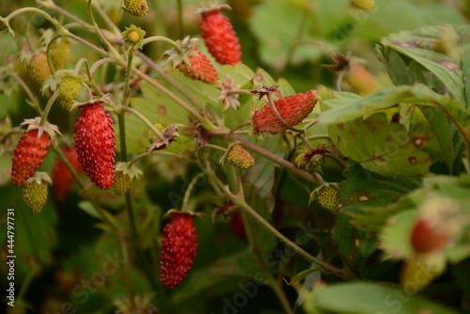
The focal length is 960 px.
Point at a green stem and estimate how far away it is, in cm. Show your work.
Pixel: (285, 239)
Edges: (225, 189), (345, 278)
Size in pixels = √((345 − 225)² + (278 − 189)²) = 149 px
Actual size ≈ 3.3 cm
Depth = focal length × actual size ÷ size in pixels = 960 × 3.3 ÷ 149 = 21.3 cm
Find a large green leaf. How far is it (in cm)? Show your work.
Pixel: (382, 146)
Edges: (329, 129), (430, 162)
Size in pixels = √((430 − 329)² + (162 − 129)²) = 106 px
Actual size ≈ 2.3 cm
Depth = focal length × actual size ÷ size in pixels = 960 × 2.3 ÷ 106 = 20.8 cm
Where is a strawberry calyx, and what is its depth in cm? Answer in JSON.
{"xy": [41, 128], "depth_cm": 22.1}
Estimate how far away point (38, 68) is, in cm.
24.1
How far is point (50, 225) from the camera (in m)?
0.30
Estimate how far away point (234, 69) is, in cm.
24.5
